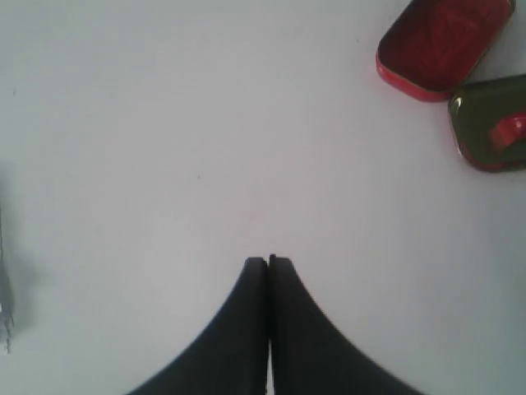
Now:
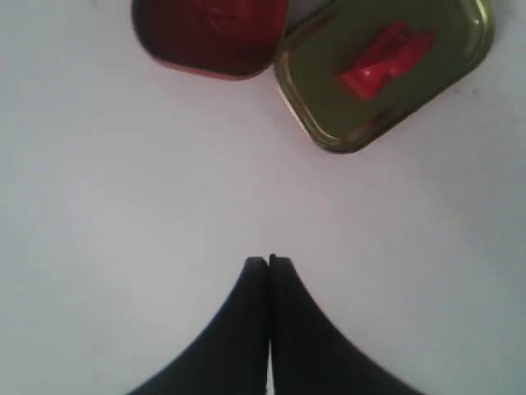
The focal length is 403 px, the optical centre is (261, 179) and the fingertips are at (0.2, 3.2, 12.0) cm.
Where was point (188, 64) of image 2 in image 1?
[399, 72]
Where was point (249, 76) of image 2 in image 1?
[433, 96]
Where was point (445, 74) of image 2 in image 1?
out of view
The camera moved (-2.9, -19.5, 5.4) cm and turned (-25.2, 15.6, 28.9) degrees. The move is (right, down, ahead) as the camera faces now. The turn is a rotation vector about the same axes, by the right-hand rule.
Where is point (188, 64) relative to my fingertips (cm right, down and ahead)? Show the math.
In image 1: (399, 72)
Lens distortion: small
Without the rotation = (399, 72) rotated by (25.2, -15.6, -28.9) degrees = (173, -187)
Shift in y = -187 - 64 = -251 px
Pixels from centre = -187 - 179 = -366 px
Depth = (focal length * move down - pixels from centre * move ahead) / shift = (403 * (-19.5) - (-366) * 5.4) / (-251) = (-7858.5 - (-1976.4)) / (-251) = -5882.1 / (-251) = 23.4 cm
Right of the camera = (x - centre x) * depth / focal length = (188 - 261) * 23.4 / 403 = -4.2 cm
Down from the camera = (y - centre y) * depth / focal length = (64 - 179) * 23.4 / 403 = -6.7 cm
Offset = (right, down, depth) - fingertips = (-4.2, -6.7, 23.4) - (0.2, 3.2, 12.0) = (-4.4, -9.9, 11.4) cm
Between the fingers? no
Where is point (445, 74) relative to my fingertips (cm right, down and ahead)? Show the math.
In image 1: out of view, so can't triangulate
Depth ≈ 25.2 cm
Right of the camera ≈ 11.3 cm
Down from the camera ≈ -6.5 cm
Offset = (right, down, depth) - fingertips = (11.3, -6.5, 25.2) - (0.2, 3.2, 12.0) = (11.1, -9.7, 13.2) cm
Between the fingers? no
